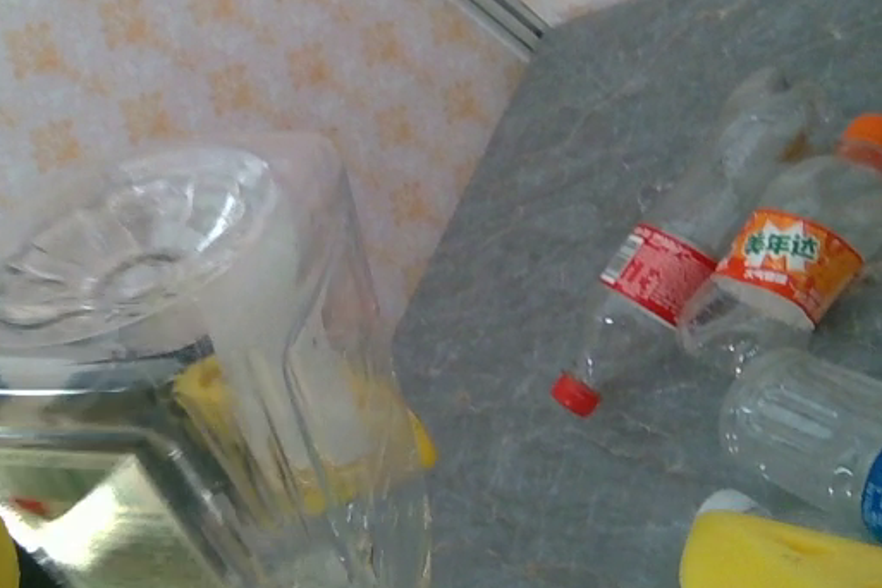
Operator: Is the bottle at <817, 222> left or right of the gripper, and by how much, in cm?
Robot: right by 24.0
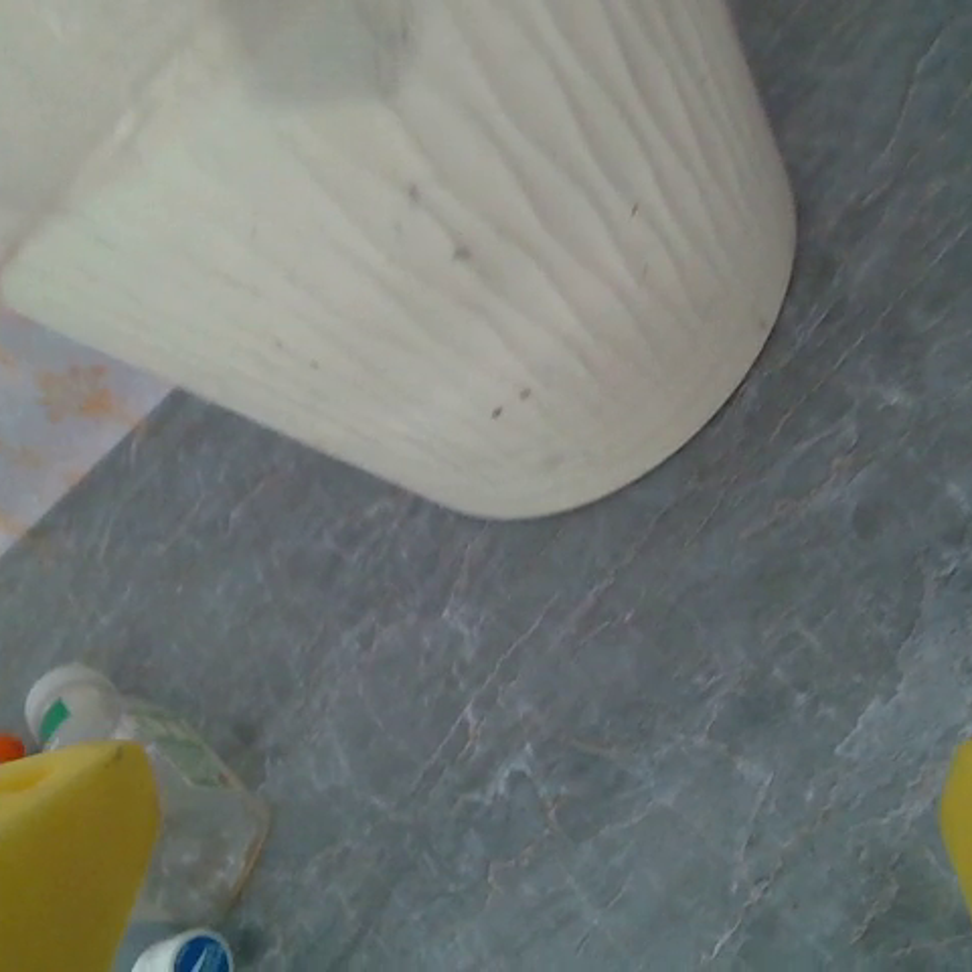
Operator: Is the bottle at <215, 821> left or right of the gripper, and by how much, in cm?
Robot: left by 13.6
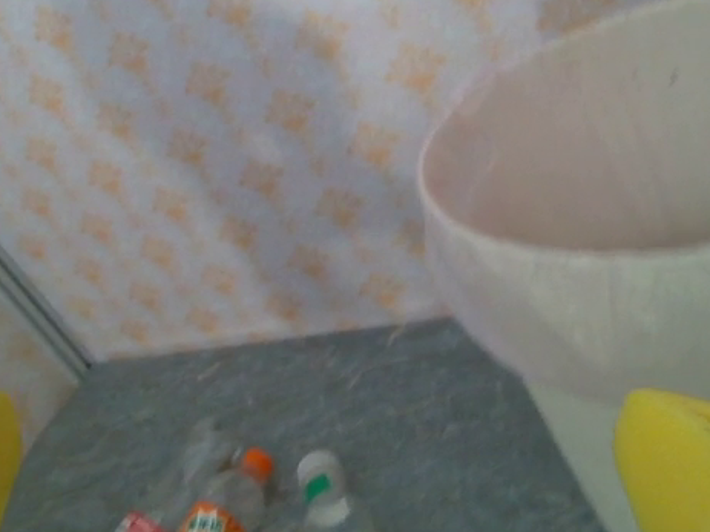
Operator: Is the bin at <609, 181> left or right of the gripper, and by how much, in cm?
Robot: right by 22.0
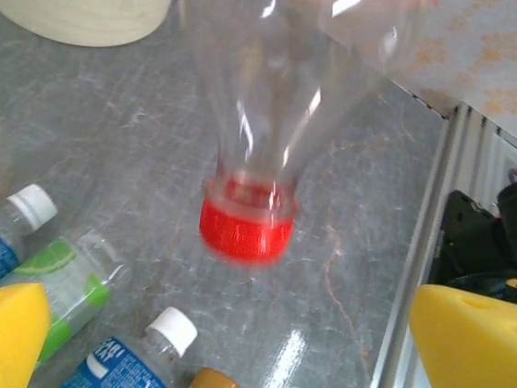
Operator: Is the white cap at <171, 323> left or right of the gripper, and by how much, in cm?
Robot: left by 3.9
